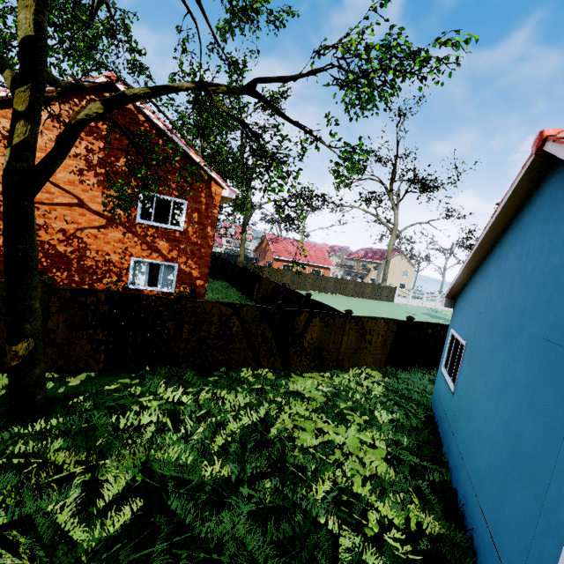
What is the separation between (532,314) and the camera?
4375 millimetres

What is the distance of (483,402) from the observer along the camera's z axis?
5.48 meters

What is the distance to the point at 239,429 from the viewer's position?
21.2 feet

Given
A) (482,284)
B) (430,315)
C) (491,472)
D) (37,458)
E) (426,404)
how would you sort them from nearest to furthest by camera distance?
(491,472) → (37,458) → (482,284) → (426,404) → (430,315)

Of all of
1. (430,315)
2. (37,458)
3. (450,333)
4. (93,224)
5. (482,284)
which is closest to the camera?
(37,458)

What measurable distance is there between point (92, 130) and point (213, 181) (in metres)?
5.10

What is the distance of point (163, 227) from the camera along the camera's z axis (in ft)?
42.9

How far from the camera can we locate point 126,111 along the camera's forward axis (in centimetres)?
1182

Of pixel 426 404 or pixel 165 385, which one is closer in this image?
pixel 165 385

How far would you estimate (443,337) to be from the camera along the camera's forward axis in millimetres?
13727

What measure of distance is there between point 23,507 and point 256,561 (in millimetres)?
3394

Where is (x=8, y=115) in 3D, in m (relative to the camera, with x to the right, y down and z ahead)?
(-10.15, -6.16, 10.46)

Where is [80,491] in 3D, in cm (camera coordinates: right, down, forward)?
(-306, 318, 429)

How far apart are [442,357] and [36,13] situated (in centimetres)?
1294

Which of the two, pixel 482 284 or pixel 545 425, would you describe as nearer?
pixel 545 425

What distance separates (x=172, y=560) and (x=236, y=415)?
3283 millimetres

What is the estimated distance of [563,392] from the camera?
10.8 feet

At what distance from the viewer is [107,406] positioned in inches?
270

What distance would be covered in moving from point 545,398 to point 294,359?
771 centimetres

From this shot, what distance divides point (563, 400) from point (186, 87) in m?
7.95

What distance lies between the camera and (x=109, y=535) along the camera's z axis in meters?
3.83

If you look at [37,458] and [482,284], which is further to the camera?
[482,284]

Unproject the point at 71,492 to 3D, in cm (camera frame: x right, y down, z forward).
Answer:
(-322, 322, 432)
